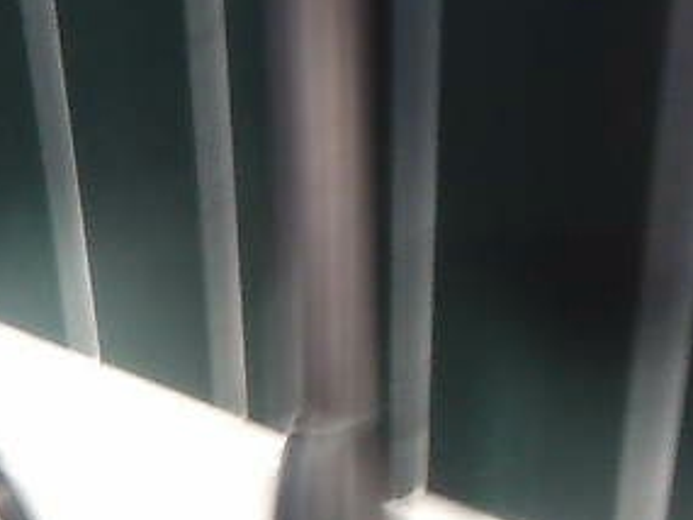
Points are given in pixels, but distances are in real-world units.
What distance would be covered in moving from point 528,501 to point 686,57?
0.501ft

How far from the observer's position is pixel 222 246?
377 mm

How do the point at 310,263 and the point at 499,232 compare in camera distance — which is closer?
the point at 310,263

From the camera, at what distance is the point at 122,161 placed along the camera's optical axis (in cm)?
38.6

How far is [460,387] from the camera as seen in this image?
0.353 meters

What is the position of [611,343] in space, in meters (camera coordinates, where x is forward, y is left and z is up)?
(0.323, -0.076, -0.024)

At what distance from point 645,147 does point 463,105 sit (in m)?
0.051

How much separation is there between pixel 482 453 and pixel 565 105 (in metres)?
0.119

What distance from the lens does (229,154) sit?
360 mm

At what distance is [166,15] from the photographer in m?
0.351

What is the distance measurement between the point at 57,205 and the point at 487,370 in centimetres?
17.7

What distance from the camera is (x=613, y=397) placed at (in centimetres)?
32.9

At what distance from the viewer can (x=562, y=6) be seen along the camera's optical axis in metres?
0.292

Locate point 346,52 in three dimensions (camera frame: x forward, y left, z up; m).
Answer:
(0.238, 0.000, 0.044)

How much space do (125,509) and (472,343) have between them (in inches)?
7.23

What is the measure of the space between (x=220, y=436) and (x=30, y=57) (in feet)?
0.507

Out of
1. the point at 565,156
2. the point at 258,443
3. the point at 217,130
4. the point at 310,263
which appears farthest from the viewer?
the point at 258,443

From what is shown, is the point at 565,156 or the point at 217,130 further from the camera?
the point at 217,130

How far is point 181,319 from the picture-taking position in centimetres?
40.2

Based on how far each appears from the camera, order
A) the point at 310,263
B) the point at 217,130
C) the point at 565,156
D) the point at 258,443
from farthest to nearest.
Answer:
the point at 258,443 → the point at 217,130 → the point at 565,156 → the point at 310,263

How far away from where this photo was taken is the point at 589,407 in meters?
0.334

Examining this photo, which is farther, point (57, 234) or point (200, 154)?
point (57, 234)

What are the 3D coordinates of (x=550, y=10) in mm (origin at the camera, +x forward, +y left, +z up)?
(294, -53, 65)
